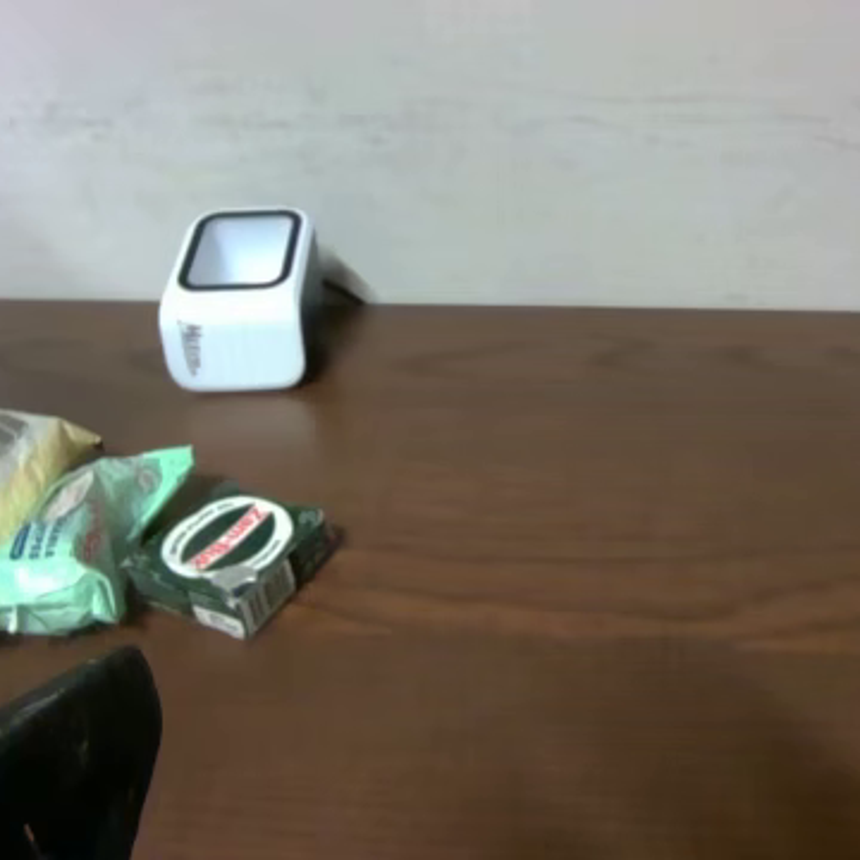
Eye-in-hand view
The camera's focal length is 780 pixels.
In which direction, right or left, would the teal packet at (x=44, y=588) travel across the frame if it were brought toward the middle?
Right

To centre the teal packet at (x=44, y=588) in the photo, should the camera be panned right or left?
Left

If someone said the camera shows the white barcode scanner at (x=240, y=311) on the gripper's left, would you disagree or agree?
Agree

